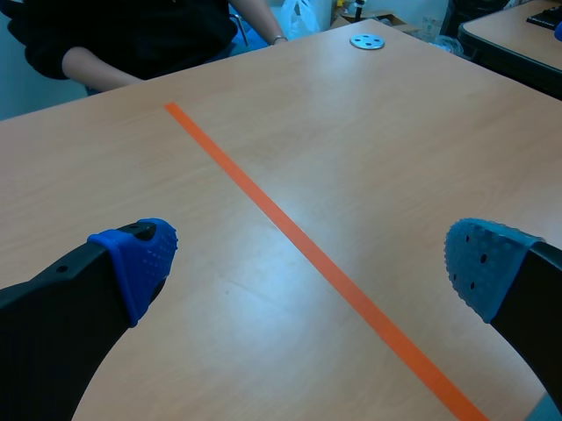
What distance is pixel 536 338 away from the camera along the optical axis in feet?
0.263

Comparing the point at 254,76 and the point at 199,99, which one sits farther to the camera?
the point at 254,76

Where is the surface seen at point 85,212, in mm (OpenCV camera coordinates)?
(-234, -6, 404)

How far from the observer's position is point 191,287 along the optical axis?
1.137 feet

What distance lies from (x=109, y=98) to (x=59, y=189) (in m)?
0.214

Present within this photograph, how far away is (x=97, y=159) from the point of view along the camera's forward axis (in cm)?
46.7

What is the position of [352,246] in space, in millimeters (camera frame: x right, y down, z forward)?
(77, 33, 388)

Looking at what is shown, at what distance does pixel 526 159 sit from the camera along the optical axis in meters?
0.508

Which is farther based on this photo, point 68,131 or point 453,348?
point 68,131

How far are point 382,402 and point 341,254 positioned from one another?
0.489 ft

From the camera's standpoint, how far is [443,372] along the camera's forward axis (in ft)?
0.988

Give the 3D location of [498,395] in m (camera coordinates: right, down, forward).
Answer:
(0.182, 0.151, 0.290)

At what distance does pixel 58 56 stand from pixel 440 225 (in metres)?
0.842

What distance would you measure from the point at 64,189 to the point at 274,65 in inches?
17.30

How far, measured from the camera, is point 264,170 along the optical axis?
466 mm

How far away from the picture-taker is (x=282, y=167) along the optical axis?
1.546 ft

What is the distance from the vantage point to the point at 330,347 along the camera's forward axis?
312mm

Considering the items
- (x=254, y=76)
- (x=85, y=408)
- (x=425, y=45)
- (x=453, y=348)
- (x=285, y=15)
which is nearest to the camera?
(x=85, y=408)

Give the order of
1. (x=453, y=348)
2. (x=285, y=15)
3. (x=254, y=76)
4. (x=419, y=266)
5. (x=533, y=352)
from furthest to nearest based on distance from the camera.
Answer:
(x=285, y=15) → (x=254, y=76) → (x=419, y=266) → (x=453, y=348) → (x=533, y=352)

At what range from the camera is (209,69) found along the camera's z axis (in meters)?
0.647

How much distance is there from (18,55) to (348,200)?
0.880m

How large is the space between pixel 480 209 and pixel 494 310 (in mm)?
401

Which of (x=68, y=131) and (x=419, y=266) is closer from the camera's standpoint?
(x=419, y=266)
